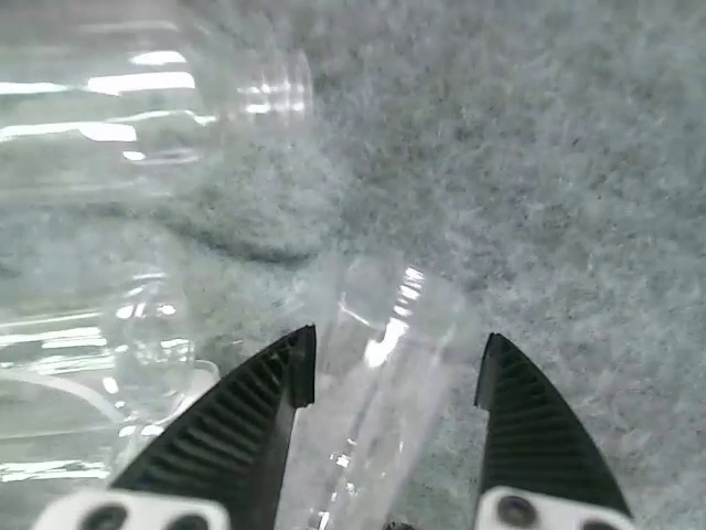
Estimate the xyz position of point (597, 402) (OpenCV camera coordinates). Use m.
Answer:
(0.080, 0.047, 0.172)

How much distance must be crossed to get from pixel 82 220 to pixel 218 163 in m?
0.045

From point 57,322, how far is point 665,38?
18.9cm

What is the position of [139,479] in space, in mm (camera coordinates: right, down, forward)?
(-36, 35, 81)

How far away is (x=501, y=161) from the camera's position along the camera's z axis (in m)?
0.138

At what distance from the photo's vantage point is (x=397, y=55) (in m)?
0.127

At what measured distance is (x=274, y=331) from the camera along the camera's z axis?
158mm

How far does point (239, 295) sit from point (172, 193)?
0.117ft

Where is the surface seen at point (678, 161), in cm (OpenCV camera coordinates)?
(8.7, -2.9, 13.7)

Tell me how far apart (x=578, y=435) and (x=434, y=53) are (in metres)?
0.095

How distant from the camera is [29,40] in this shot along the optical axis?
4.95 inches

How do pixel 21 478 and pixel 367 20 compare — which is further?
pixel 21 478

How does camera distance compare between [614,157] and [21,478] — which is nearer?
[614,157]

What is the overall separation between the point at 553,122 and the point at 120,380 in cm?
14.6

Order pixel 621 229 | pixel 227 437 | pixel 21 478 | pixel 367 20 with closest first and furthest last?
1. pixel 227 437
2. pixel 367 20
3. pixel 621 229
4. pixel 21 478

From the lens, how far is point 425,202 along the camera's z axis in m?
0.143

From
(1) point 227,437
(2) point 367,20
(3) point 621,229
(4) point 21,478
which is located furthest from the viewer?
(4) point 21,478

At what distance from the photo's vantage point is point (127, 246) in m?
0.149

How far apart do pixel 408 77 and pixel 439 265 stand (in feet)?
0.179

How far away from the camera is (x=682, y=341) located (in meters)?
0.161

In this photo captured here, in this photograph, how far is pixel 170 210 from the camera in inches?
5.69

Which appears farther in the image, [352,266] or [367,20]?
[352,266]

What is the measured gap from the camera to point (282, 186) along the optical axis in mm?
141
